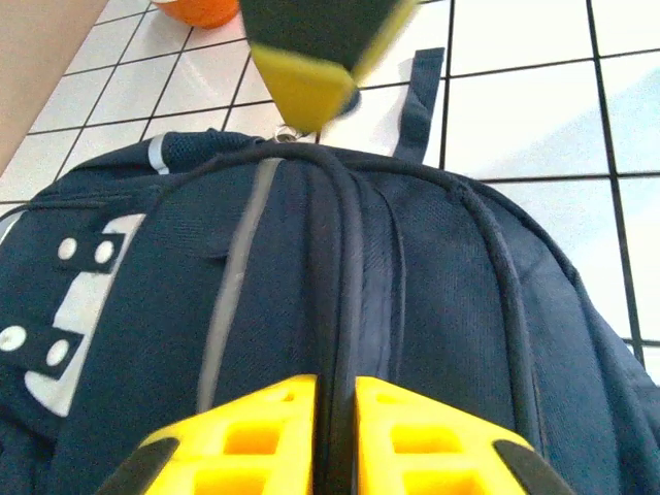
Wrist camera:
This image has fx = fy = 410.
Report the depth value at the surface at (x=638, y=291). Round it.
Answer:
It's about 0.21m away.
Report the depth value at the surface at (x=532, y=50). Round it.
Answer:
It's about 0.30m away.
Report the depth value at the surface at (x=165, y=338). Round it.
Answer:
It's about 0.16m away.
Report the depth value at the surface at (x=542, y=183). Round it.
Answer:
It's about 0.25m away.
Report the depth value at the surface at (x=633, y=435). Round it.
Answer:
It's about 0.11m away.
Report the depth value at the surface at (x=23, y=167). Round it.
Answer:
It's about 0.46m away.
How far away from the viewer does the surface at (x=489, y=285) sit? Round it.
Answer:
About 0.13m from the camera.
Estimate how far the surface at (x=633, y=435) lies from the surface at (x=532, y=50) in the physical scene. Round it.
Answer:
Around 0.28m.
